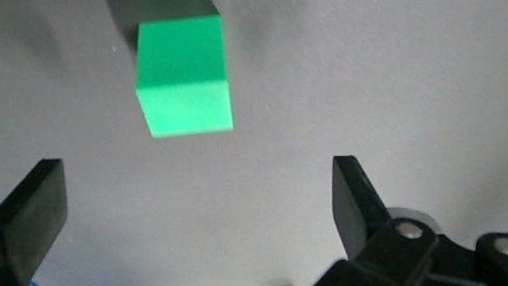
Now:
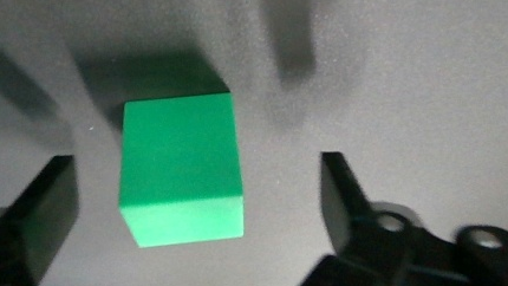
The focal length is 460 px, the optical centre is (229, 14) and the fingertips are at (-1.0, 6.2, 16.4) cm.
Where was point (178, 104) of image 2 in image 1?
[180, 25]
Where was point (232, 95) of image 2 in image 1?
[219, 16]
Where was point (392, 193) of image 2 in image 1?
[367, 121]
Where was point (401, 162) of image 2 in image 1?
[368, 88]
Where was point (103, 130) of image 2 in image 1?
[122, 50]
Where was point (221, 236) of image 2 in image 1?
[216, 127]
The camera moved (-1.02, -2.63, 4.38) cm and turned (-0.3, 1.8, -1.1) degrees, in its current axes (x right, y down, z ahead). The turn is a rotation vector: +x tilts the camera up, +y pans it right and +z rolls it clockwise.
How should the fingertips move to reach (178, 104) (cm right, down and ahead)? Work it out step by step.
Same point in image 1: (180, 25)
Lens distortion: small
Without the rotation = (180, 25) rotated by (0.3, -1.8, 1.1) degrees = (165, 22)
Parallax in y = 22 - 104 = -82 px
Pixels from centre = 22 - 14 = 8 px
Depth = (focal length * move down - pixels from centre * move ahead) / parallax = (460 * (-2.63) - 8 * 4.38) / (-82) = (-1209.8 - 35.04) / (-82) = -1244.84 / (-82) = 15.2 cm
Right of the camera = (x - centre x) * depth / focal length = (178 - 229) * 15.2 / 460 = -1.7 cm
Down from the camera = (y - centre y) * depth / focal length = (104 - 14) * 15.2 / 460 = 3.0 cm
From the fingertips = (right, down, depth) - fingertips = (-1.7, 3.0, 15.2) - (-1.0, 6.2, 16.4) = (-0.7, -3.2, -1.2) cm
If I closed now, would that point be between the fingertips? no
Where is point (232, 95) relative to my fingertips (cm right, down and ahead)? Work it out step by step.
Same point in image 1: (219, 16)
Lens distortion: small
Without the rotation = (219, 16) rotated by (0.3, -1.8, 1.1) degrees = (205, 13)
Parallax in y = 13 - 95 = -82 px
Pixels from centre = 13 - 14 = -1 px
Depth = (focal length * move down - pixels from centre * move ahead) / parallax = (460 * (-2.63) - (-1) * 4.38) / (-82) = (-1209.8 - (-4.38)) / (-82) = -1205.42 / (-82) = 14.7 cm
Right of the camera = (x - centre x) * depth / focal length = (232 - 229) * 14.7 / 460 = 0.1 cm
Down from the camera = (y - centre y) * depth / focal length = (95 - 14) * 14.7 / 460 = 2.6 cm
From the fingertips = (right, down, depth) - fingertips = (0.1, 2.6, 14.7) - (-1.0, 6.2, 16.4) = (1.1, -3.6, -1.7) cm
If I closed now, would that point be between the fingertips? no
